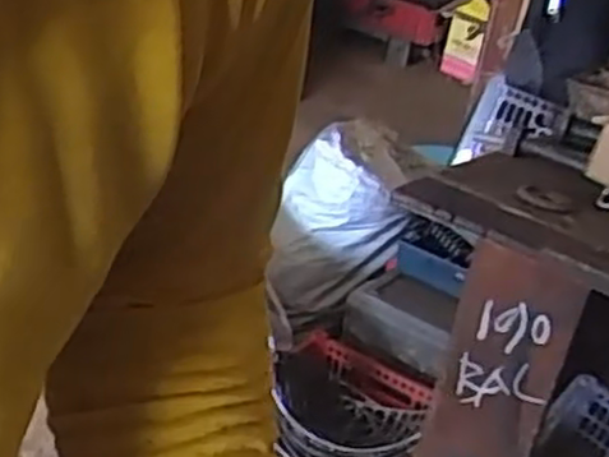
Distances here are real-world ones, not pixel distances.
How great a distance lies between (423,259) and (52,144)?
1.46m

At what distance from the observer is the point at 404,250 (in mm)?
1652

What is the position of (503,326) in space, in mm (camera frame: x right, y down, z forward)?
(203, 102, 1003)

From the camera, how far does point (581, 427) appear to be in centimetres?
154.0

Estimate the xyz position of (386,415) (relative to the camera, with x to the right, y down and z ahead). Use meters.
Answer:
(0.125, 0.294, 1.481)

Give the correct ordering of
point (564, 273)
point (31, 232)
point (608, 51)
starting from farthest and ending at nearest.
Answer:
point (608, 51), point (564, 273), point (31, 232)

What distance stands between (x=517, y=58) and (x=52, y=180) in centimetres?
150.6

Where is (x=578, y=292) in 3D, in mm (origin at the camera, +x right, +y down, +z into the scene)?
(262, 64, 949)

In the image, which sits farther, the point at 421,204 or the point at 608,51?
the point at 608,51

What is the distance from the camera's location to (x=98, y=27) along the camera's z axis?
0.20 m

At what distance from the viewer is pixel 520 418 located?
1.03 m

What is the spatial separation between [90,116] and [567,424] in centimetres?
145.3

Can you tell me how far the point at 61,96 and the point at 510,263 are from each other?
81.5 cm

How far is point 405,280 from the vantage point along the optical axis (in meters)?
1.63

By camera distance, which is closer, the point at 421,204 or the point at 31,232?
the point at 31,232

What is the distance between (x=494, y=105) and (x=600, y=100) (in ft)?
0.70

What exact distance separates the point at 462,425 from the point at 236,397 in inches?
29.33

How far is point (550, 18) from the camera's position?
158.9 centimetres

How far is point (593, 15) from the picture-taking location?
1.59 meters

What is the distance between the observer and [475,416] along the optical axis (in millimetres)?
1058

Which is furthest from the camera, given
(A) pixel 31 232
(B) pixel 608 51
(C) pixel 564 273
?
(B) pixel 608 51

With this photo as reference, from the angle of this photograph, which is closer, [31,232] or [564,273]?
[31,232]

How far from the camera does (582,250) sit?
2.969 feet
